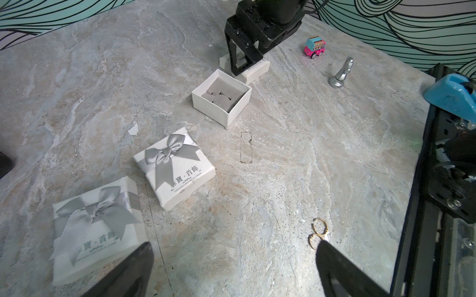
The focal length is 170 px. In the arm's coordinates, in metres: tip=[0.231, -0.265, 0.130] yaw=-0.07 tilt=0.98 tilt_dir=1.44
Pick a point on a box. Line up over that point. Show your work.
Box: pixel (186, 170)
Going straight down, the gripper lands at: (227, 248)
Gap right in the picture: about -0.053 m
Gap up in the picture: about 0.079 m
Picture right, in the arm's axes = (cos(yaw), sin(yaw)) = (cos(-0.07), sin(-0.07)) = (0.998, -0.070)
Picture up, in the arm's axes = (-sin(yaw), cos(yaw)) = (0.070, 0.998)
Move = gap right * picture right + gap up * picture up = -0.053 * (0.998, -0.070) + 0.079 * (0.070, 0.998) = (-0.047, 0.083) m
Goal = tip + move = (0.231, -0.265) + (-0.047, 0.083) = (0.184, -0.182) m
Length of the move = sqrt((-0.047)^2 + 0.083^2) = 0.095 m
Lined up before moving (within 0.02 m)? 0.095 >= 0.02, so no
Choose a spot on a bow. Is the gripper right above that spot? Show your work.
Bow: pixel (108, 209)
Going straight down, the gripper lands at: (227, 248)
Gap right in the picture: about -0.125 m
Gap up in the picture: about 0.033 m
Picture right, in the arm's axes = (cos(yaw), sin(yaw)) = (cos(-0.07), sin(-0.07)) = (0.998, -0.070)
Picture up, in the arm's axes = (-sin(yaw), cos(yaw)) = (0.070, 0.998)
Move = gap right * picture right + gap up * picture up = -0.125 * (0.998, -0.070) + 0.033 * (0.070, 0.998) = (-0.122, 0.042) m
Goal = tip + move = (0.231, -0.265) + (-0.122, 0.042) = (0.109, -0.223) m
Length of the move = sqrt((-0.122)^2 + 0.042^2) = 0.129 m
Lined up (within 0.02 m)? 0.129 >= 0.02, so no
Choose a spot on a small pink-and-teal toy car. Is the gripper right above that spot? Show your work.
Small pink-and-teal toy car: pixel (314, 46)
Going straight down, the gripper lands at: (227, 248)
Gap right in the picture: about 0.190 m
Gap up in the picture: about 0.369 m
Picture right, in the arm's axes = (cos(yaw), sin(yaw)) = (cos(-0.07), sin(-0.07)) = (0.998, -0.070)
Picture up, in the arm's axes = (-sin(yaw), cos(yaw)) = (0.070, 0.998)
Move = gap right * picture right + gap up * picture up = 0.190 * (0.998, -0.070) + 0.369 * (0.070, 0.998) = (0.215, 0.355) m
Goal = tip + move = (0.231, -0.265) + (0.215, 0.355) = (0.446, 0.090) m
Length of the move = sqrt(0.215^2 + 0.355^2) = 0.415 m
Lined up (within 0.02 m)? 0.415 >= 0.02, so no
